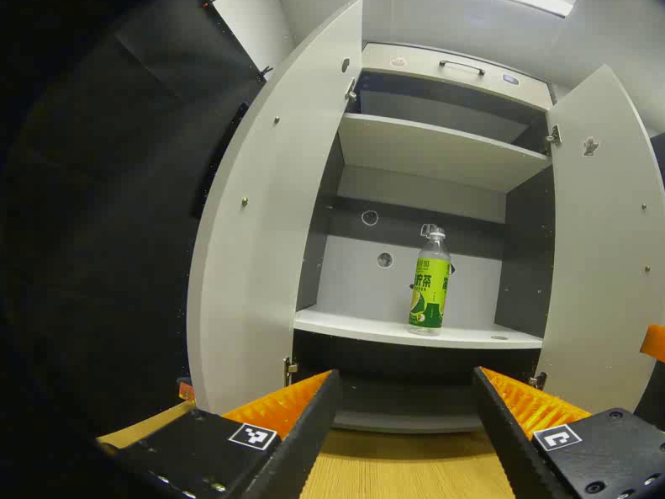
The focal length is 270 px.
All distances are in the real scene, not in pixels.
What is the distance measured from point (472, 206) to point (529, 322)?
0.377 metres

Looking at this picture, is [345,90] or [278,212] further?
[345,90]

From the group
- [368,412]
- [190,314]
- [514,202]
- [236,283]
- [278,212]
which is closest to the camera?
[190,314]

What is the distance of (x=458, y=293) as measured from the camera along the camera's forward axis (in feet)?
2.023

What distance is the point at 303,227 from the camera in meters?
0.395

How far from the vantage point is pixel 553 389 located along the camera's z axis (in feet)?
0.866

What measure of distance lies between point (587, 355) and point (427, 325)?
0.894ft

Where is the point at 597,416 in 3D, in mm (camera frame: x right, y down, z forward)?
(89, 73, 41)

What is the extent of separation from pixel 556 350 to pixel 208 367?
0.476 m

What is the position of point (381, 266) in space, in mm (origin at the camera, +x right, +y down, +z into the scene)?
(120, 48, 659)

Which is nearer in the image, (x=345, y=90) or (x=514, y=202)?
(x=345, y=90)

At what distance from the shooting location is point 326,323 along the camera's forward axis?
0.415m

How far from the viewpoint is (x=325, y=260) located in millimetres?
690

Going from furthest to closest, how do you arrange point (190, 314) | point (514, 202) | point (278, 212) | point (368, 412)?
point (514, 202) → point (368, 412) → point (278, 212) → point (190, 314)

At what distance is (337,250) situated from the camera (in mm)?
685

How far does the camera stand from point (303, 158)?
341 mm

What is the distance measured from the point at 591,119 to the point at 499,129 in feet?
1.083

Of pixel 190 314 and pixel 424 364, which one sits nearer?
pixel 190 314

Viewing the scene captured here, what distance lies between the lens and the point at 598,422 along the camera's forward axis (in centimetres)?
3.8

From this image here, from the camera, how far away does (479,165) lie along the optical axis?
21.08 inches

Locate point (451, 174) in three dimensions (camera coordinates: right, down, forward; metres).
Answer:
(0.297, -0.226, 0.623)

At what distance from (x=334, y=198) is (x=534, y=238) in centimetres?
49.0

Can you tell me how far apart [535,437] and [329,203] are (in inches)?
24.26
